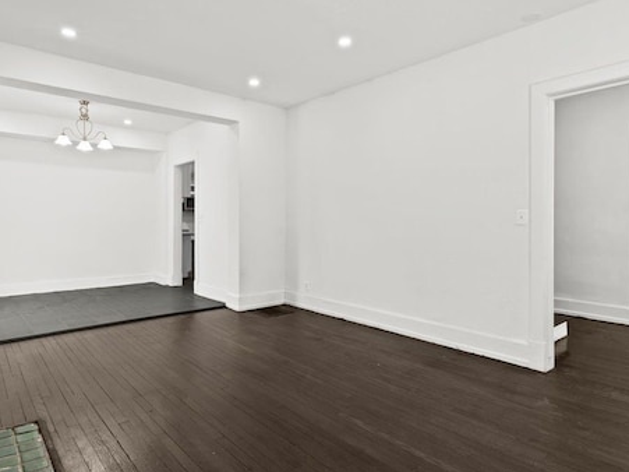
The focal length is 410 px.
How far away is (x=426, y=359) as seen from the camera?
3768 millimetres

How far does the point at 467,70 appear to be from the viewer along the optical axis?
3.92m

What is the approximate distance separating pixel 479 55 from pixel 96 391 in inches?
169

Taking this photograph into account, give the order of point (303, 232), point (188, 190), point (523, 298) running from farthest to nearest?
1. point (188, 190)
2. point (303, 232)
3. point (523, 298)

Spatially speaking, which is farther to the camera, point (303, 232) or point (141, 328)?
point (303, 232)

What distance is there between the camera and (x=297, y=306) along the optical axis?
5868 mm

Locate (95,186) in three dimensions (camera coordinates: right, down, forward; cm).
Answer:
(-390, -89, 720)

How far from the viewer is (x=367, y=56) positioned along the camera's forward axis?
13.6 ft

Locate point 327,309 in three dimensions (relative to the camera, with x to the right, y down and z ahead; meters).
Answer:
(0.16, 0.94, 5.44)

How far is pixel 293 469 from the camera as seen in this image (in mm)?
2135

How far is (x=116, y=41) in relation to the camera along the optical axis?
367cm

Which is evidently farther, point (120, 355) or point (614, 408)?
point (120, 355)

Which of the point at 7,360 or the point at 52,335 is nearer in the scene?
the point at 7,360

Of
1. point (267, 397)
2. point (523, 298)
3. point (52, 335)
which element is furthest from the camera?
point (52, 335)

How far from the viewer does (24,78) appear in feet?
12.4

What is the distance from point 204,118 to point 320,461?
432cm

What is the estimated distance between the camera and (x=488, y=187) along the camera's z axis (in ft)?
12.5

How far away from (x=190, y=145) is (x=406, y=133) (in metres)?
4.00

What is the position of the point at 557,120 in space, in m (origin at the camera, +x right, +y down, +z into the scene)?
(3.18, -1.52, 5.48)

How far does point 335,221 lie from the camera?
5.32 metres

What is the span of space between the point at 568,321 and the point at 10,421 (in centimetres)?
552

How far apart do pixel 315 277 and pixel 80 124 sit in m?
4.60

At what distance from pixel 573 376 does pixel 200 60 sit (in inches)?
174
